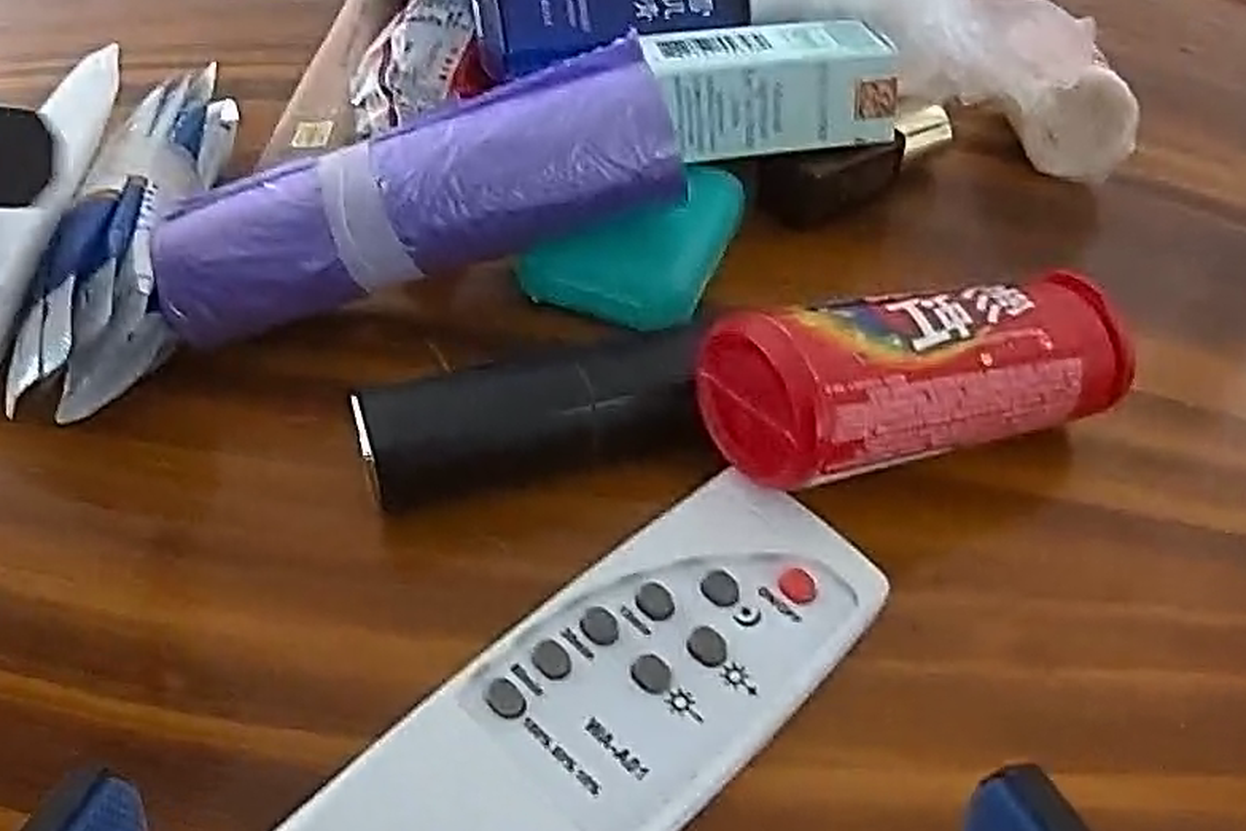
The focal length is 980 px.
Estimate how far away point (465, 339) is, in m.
0.21
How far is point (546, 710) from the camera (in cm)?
15.4
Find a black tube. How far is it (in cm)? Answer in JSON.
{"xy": [524, 414], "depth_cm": 17.2}
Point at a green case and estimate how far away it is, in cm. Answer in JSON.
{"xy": [635, 247], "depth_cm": 20.0}
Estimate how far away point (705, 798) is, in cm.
14.8
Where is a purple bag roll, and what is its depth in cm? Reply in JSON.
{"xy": [412, 199], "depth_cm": 18.1}
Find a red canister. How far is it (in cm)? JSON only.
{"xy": [922, 374], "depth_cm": 15.7}
